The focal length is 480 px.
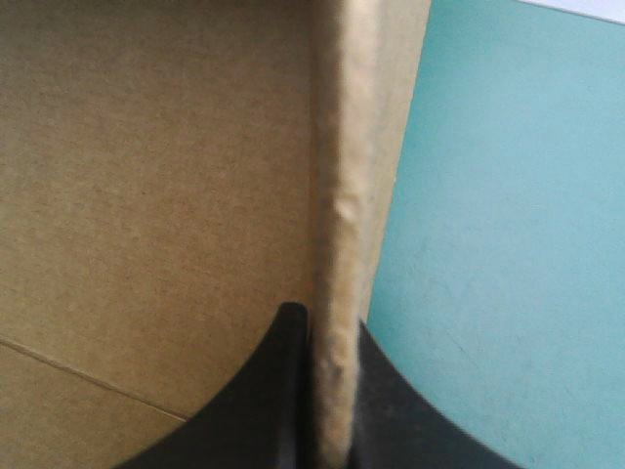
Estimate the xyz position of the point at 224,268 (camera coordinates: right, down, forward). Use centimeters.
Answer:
(-3.6, 2.3, 19.6)

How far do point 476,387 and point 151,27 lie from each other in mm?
321

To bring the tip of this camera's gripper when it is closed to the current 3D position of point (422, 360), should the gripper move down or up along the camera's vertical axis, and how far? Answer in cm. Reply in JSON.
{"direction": "down", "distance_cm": 8.2}

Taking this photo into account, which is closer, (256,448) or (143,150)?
(256,448)

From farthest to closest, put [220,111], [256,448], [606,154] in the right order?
[606,154], [220,111], [256,448]

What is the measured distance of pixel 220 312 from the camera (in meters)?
0.198

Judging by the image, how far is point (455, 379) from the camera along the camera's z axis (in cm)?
36.4

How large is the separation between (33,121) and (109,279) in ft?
0.250

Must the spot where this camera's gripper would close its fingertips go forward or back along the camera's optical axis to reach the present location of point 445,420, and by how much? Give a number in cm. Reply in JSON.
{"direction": "back", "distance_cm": 5.0}

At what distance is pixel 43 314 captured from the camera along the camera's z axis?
220 millimetres

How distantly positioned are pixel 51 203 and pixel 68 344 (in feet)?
0.207

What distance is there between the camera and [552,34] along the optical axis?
17.64 inches

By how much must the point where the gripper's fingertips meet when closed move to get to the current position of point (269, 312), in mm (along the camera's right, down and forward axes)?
(-18, 8, 70)

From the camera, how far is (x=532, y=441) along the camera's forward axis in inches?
13.49

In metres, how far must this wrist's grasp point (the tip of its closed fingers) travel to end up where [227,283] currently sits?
0.082

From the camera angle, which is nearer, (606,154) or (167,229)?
(167,229)

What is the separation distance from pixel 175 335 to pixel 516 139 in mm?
338

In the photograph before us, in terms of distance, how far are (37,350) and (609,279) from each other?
380 millimetres

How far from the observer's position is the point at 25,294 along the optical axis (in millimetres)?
220

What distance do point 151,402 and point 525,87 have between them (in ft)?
1.293

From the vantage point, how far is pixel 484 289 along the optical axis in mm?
381

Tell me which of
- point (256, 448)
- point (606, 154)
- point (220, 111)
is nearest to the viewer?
point (256, 448)

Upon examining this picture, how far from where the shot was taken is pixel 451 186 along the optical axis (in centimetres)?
41.4

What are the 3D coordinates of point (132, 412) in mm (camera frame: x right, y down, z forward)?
(-77, 87, 210)

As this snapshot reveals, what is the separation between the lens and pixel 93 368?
0.215 metres

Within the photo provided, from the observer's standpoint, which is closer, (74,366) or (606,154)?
(74,366)

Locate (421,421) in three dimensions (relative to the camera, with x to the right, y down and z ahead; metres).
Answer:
(0.016, 0.031, 0.071)
